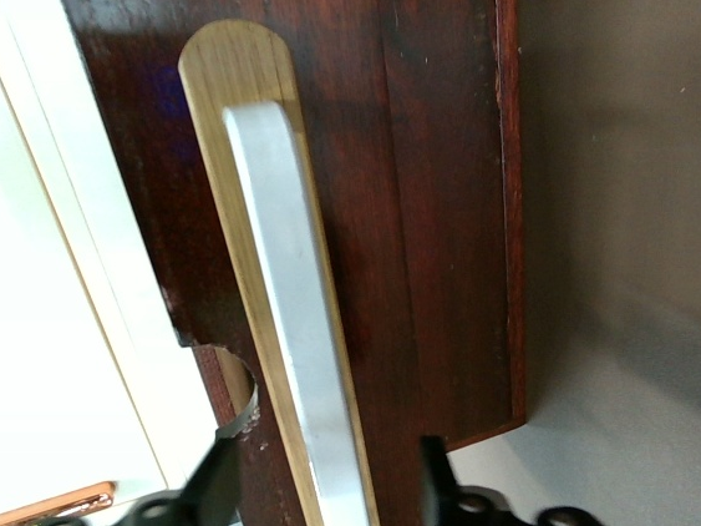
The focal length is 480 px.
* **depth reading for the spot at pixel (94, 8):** 211 mm
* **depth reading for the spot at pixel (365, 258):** 279 mm
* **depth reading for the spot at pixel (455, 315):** 304 mm
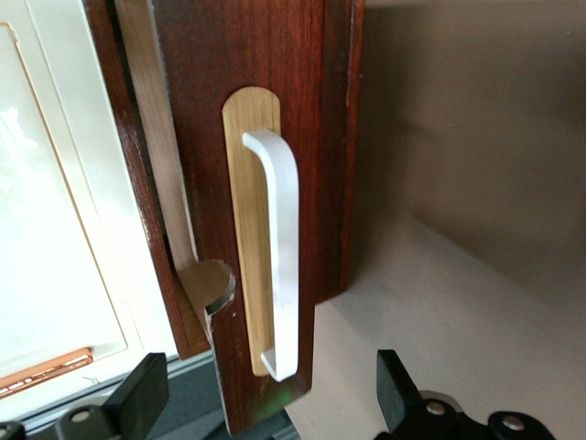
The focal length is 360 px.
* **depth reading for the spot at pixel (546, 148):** 199 mm
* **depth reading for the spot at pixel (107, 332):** 317 mm
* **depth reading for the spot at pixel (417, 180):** 294 mm
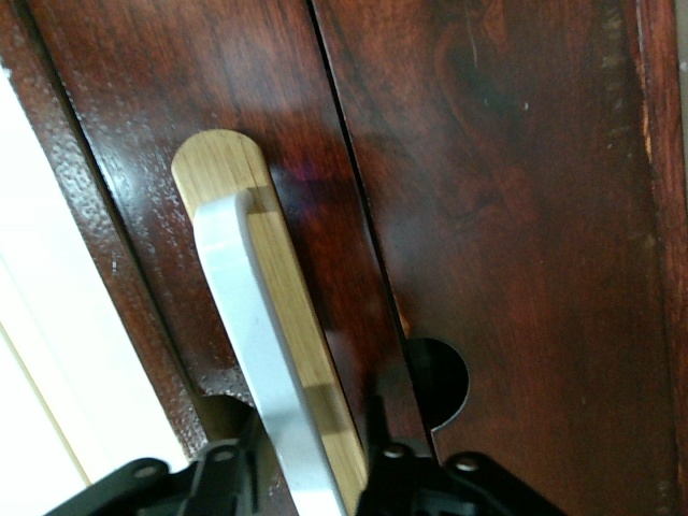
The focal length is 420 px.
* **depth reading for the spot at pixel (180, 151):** 134 mm
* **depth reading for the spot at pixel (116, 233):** 142 mm
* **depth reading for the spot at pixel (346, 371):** 157 mm
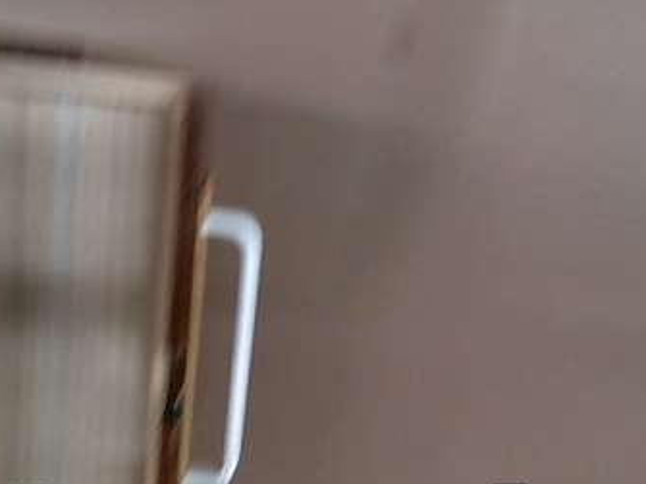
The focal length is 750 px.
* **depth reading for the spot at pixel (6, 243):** 413 mm
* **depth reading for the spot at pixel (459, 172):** 572 mm
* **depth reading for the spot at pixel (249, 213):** 575 mm
